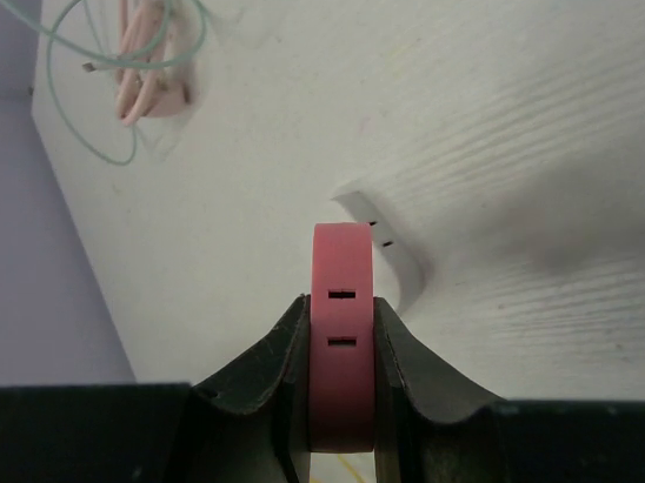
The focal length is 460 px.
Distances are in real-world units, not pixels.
The segment joining the spot at pixel (39, 289) and the spot at pixel (128, 265) has a length of 277mm.
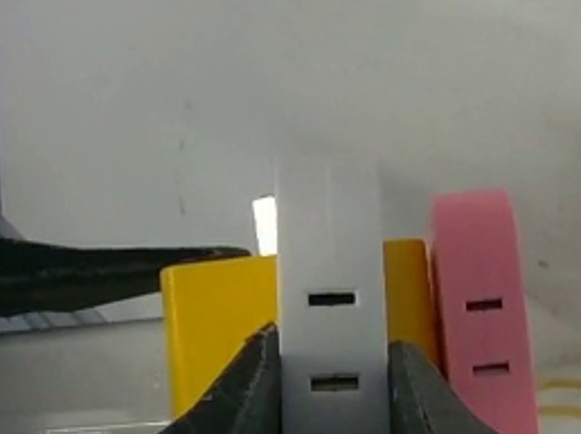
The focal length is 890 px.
The segment joining the spot at pixel (23, 176) and the spot at pixel (12, 261) has a length of 467mm.
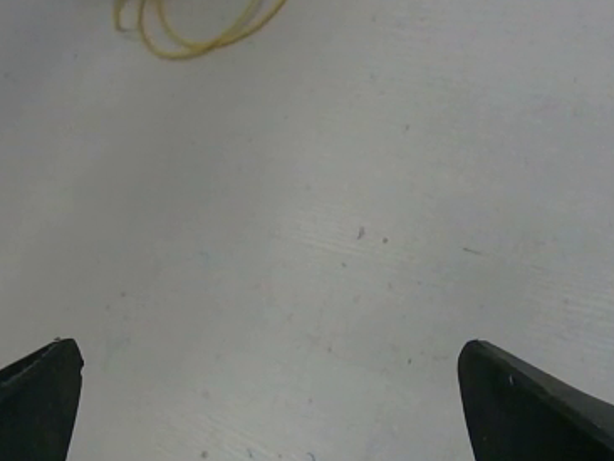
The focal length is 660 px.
The segment joining the spot at pixel (66, 203) and the spot at pixel (67, 47) has a length of 131mm.
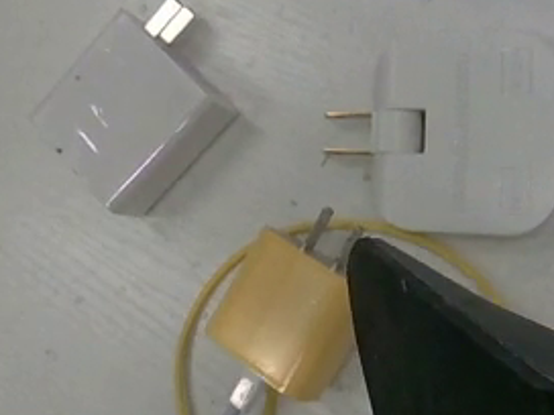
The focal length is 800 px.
The segment joining the spot at pixel (186, 68) and the spot at pixel (422, 373) has a length of 191mm.
